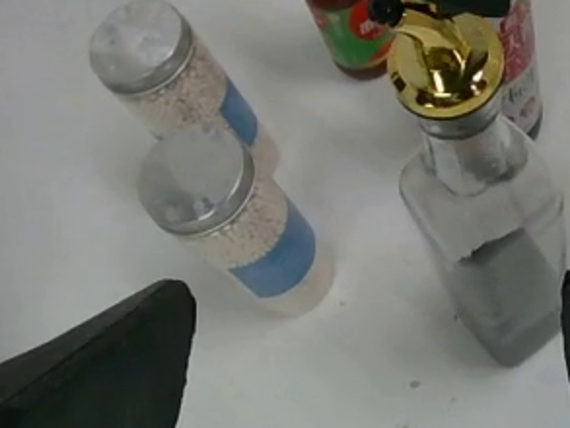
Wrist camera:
What's the camera depth reading for pixel (x=47, y=47), in inches? Roughly is fine. Return JSON.
Answer:
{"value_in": 27}
Estimate how far from the lens pixel (x=471, y=123) is. (in inches) Roughly is fine. Return JSON.
Answer:
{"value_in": 9}
If you measured from the camera, would pixel (x=327, y=156) or pixel (x=174, y=76) be closer? Return JSON.
Answer:
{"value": "pixel (x=174, y=76)"}
Is pixel (x=432, y=63) out past 20in from the camera? Return JSON.
Answer:
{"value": false}
